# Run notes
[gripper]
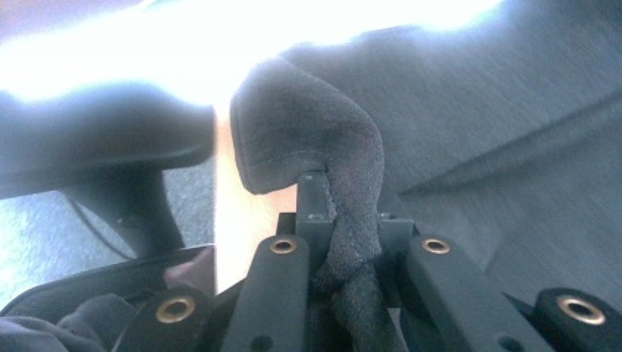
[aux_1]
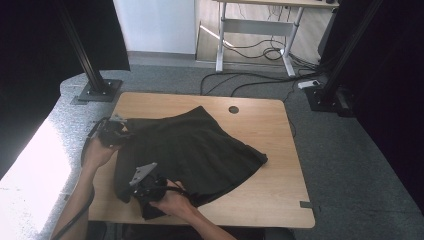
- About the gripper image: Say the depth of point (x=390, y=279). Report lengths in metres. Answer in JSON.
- {"result_m": 0.083}
